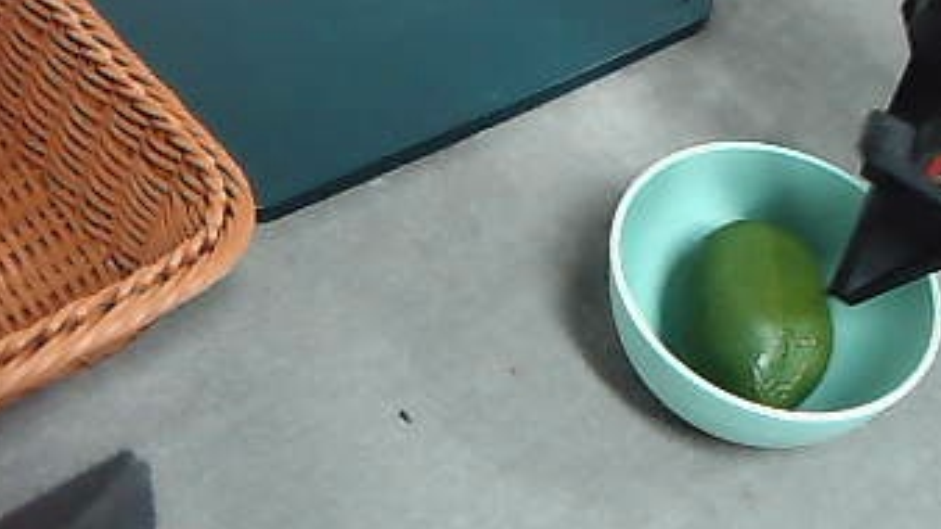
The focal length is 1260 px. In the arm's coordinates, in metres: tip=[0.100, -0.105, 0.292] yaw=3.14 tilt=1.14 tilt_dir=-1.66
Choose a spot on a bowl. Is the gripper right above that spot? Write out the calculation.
Bowl: pixel (705, 187)
Where the gripper would land: below the image
Error right in the image: about 0.074 m
Error up in the image: about 0.269 m
Image right, in the arm's axes = (cos(yaw), sin(yaw)) = (cos(3.14), sin(3.14)) = (-1.000, 0.002)
Image up, in the arm's axes = (-sin(yaw), cos(yaw)) = (-0.002, -1.000)
Move = error right * image right + error up * image up = 0.074 * (-1.000, 0.002) + 0.269 * (-0.002, -1.000) = (-0.075, -0.269) m
Goal = tip + move = (0.100, -0.105) + (-0.075, -0.269) = (0.025, -0.374) m
Length of the move = sqrt((-0.075)^2 + (-0.269)^2) = 0.279 m
Lined up (within 0.02 m)? 0.279 >= 0.02, so no
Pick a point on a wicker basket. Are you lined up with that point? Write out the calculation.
Wicker basket: pixel (43, 204)
Where the gripper would land: below the image
Error right in the image: about -0.162 m
Error up in the image: about 0.241 m
Image right, in the arm's axes = (cos(yaw), sin(yaw)) = (cos(3.14), sin(3.14)) = (-1.000, 0.002)
Image up, in the arm's axes = (-sin(yaw), cos(yaw)) = (-0.002, -1.000)
Move = error right * image right + error up * image up = -0.162 * (-1.000, 0.002) + 0.241 * (-0.002, -1.000) = (0.162, -0.241) m
Goal = tip + move = (0.100, -0.105) + (0.162, -0.241) = (0.262, -0.346) m
Length of the move = sqrt(0.162^2 + (-0.241)^2) = 0.290 m
Lined up (within 0.02 m)? 0.290 >= 0.02, so no
